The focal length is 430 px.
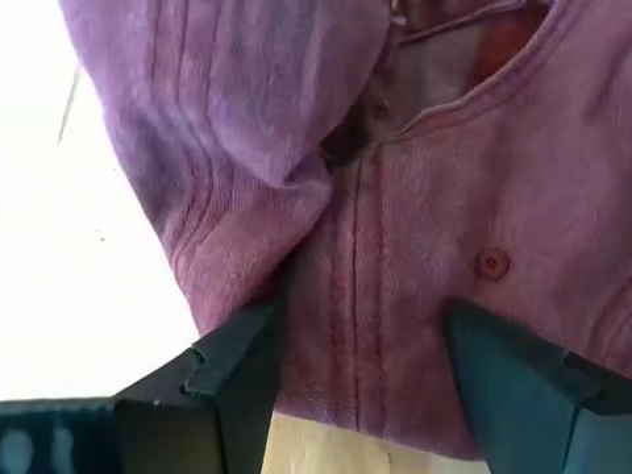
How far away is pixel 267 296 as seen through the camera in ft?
0.338

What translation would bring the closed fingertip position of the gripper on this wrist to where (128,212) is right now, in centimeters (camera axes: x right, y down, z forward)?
(-7.2, -2.8, 2.5)

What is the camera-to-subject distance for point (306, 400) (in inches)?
4.09

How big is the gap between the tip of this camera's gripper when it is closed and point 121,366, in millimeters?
72

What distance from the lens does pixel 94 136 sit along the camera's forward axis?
0.471 ft

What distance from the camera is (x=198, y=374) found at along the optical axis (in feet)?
0.214

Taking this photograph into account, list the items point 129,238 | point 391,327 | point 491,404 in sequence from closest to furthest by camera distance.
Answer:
1. point 491,404
2. point 391,327
3. point 129,238

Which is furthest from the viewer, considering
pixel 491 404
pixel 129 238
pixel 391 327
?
pixel 129 238

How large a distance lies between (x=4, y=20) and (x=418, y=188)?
0.169 metres

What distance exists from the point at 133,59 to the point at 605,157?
0.373ft

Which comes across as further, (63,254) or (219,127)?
(63,254)

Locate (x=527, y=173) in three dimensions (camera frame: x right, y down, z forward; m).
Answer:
(0.052, -0.016, 0.103)

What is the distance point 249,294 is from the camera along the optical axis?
10.3 cm

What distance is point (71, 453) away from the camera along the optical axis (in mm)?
36

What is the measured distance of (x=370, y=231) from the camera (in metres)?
0.102

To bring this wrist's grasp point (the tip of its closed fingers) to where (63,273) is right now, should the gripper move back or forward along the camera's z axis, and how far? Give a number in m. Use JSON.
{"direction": "forward", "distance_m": 0.024}

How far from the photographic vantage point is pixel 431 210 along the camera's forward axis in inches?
4.01

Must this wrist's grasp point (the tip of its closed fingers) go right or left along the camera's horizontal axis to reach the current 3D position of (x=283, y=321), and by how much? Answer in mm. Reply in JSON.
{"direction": "left", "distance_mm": 22}

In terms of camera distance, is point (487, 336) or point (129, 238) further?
point (129, 238)

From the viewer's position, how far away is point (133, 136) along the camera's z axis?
104mm

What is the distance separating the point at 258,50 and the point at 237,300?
0.186 ft

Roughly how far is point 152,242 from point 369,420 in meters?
0.081

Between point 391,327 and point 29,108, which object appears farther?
point 29,108

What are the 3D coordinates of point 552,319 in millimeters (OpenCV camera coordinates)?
(56, 19, 98)

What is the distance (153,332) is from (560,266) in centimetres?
10.9

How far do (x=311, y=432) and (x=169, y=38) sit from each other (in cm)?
10.0

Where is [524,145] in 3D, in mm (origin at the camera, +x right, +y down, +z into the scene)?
(52, -23, 105)
